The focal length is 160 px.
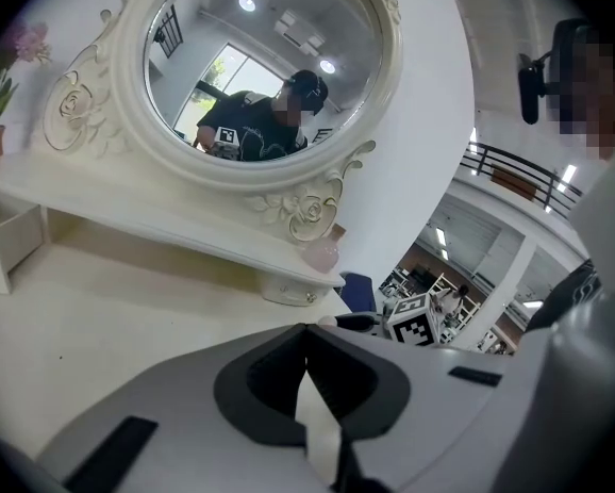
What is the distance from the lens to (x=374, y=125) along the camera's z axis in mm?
309

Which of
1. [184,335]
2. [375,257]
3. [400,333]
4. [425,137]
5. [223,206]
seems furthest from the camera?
[375,257]

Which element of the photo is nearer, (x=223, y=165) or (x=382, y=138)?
(x=223, y=165)

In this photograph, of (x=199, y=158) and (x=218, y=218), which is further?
(x=218, y=218)

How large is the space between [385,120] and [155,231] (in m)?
0.53

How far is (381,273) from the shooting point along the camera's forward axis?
83.6 centimetres

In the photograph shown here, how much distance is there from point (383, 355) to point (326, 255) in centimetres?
28.4

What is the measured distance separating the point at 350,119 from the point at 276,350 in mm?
425

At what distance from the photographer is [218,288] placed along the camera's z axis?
25.8 centimetres

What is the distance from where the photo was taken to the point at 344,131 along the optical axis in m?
0.30

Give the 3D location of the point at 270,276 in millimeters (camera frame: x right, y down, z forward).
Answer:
(-70, 57, 297)

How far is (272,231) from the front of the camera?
357mm

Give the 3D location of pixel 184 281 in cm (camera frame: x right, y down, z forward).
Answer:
(-20.1, 5.8, 22.0)

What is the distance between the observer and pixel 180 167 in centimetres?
19.7

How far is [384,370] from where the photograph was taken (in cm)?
5.2

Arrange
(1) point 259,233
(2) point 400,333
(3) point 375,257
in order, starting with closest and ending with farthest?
(2) point 400,333, (1) point 259,233, (3) point 375,257

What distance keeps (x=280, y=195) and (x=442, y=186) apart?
909 mm

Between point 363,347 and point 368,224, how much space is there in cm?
52.1

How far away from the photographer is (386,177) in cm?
45.2

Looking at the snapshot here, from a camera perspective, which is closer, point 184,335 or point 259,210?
point 184,335

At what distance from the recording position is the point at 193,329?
0.555ft

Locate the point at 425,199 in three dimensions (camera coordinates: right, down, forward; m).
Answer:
(0.569, -0.227, 0.666)

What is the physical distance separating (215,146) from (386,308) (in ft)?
1.40
